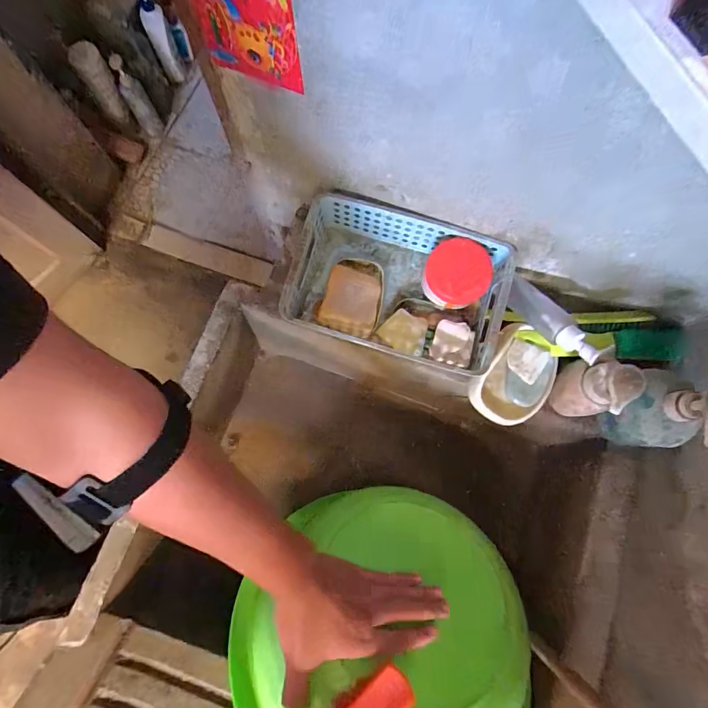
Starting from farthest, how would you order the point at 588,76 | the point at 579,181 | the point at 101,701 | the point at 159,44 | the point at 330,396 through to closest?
1. the point at 159,44
2. the point at 330,396
3. the point at 101,701
4. the point at 579,181
5. the point at 588,76

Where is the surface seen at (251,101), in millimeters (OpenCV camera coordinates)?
(-113, -278, 461)

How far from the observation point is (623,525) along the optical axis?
54.3cm

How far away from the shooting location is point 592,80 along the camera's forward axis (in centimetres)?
30.9

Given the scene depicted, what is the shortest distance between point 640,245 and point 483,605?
0.428 m

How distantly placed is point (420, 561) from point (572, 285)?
400 mm

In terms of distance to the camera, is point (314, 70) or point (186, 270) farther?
point (186, 270)

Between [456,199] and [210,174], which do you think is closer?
[456,199]

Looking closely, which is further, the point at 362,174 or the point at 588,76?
the point at 362,174

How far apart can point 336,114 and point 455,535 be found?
1.646 ft

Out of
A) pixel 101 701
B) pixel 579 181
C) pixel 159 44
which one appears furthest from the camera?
pixel 159 44

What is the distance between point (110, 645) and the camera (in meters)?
0.486

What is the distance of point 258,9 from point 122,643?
66.8 cm

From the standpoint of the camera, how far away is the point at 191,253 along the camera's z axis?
1382 millimetres

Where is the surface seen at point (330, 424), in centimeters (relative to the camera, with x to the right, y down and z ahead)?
(-4.2, 12.4, 74.0)

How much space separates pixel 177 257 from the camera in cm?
138.0

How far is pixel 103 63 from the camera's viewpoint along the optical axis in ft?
4.006

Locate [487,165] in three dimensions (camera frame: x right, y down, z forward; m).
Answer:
(0.136, -0.192, 0.427)

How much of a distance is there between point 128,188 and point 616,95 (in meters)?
1.522

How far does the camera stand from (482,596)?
0.472 meters

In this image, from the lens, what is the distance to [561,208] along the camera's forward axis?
44.8 centimetres

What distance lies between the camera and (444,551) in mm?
496

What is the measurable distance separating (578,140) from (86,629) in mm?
722
